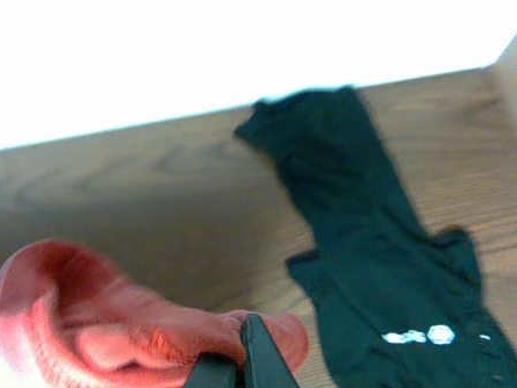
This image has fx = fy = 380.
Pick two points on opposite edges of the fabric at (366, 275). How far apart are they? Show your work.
Real size: about 23.0 cm
Opposite edges: (312, 301), (464, 231)
Size in the image = sqrt((464 - 312)^2 + (301 - 231)^2) = 167 px
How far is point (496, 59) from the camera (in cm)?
59.2
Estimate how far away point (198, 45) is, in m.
0.503
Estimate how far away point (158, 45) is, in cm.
49.3
